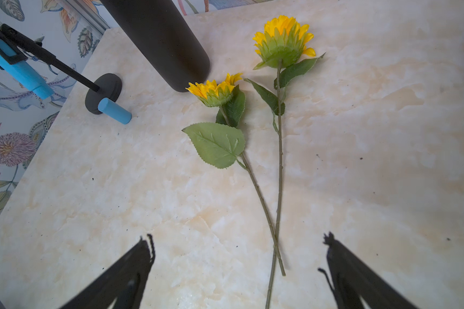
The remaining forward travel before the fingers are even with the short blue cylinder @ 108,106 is 0.304 meters.
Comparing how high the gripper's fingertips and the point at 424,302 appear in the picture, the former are higher.
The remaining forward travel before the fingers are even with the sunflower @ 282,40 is 0.240 meters.
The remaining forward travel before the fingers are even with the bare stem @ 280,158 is 0.163 meters.
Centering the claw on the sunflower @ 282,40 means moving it 0.062 meters right and 0.105 meters up.
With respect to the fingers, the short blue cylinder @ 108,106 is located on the left.
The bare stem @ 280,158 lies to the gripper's right.
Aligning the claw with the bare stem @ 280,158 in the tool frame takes 0.059 meters right and 0.035 meters down.
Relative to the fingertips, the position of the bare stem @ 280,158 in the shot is higher.
